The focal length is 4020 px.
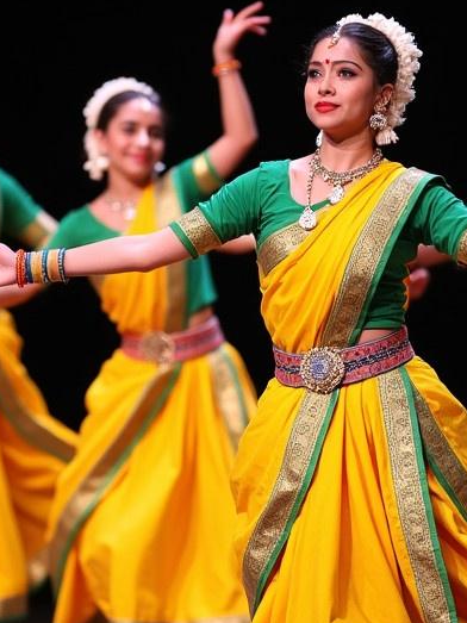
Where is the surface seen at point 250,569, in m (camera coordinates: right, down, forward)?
(0.03, 0.44, 6.84)

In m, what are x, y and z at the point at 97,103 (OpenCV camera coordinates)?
(-0.34, -0.52, 10.06)

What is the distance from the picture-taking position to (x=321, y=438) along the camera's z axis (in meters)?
6.74

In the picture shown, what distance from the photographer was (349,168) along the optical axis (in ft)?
23.0

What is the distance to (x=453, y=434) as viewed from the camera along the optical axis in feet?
22.5

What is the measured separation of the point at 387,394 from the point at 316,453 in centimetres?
16

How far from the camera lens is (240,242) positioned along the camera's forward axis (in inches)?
368

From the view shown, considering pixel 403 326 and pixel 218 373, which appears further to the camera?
pixel 218 373

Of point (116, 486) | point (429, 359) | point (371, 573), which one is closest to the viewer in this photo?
point (371, 573)

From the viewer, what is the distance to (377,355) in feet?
22.4

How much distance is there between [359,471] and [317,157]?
0.62 meters

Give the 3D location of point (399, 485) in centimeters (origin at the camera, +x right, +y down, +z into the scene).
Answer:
(28, 29, 668)

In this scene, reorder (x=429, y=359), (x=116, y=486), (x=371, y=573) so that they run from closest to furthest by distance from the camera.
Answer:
(x=371, y=573) → (x=116, y=486) → (x=429, y=359)

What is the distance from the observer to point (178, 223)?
7.01 metres

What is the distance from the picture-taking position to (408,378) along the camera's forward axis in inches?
269

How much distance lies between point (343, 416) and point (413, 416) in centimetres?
12

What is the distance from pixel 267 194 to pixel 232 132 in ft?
8.48

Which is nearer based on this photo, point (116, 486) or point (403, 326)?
point (403, 326)

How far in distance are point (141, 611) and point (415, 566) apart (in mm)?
2842

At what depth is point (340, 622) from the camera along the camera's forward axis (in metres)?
6.52

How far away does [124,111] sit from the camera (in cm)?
988

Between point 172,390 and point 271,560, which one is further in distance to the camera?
point 172,390

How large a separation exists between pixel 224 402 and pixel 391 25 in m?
2.74
